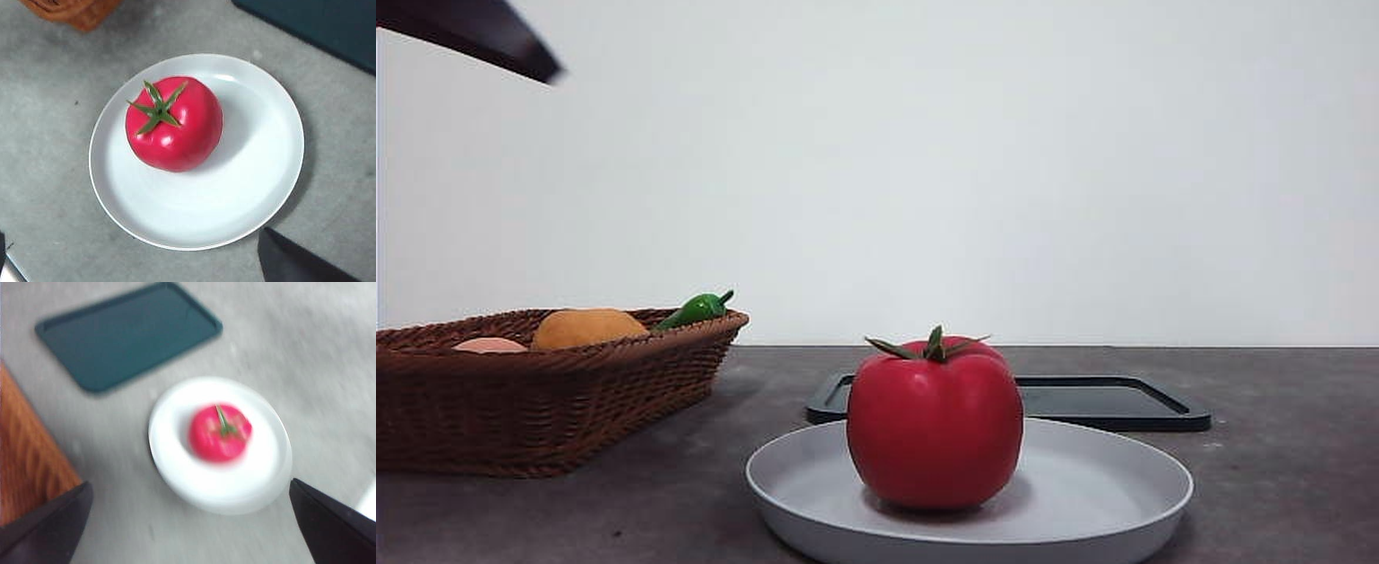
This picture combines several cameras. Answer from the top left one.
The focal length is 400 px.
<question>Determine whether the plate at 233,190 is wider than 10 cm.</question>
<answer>Yes.</answer>
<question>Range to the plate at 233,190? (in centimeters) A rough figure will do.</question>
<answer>34 cm.</answer>
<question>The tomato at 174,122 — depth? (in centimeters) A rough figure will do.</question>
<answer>31 cm.</answer>
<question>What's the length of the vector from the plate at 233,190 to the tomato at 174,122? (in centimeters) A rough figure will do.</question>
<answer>8 cm.</answer>
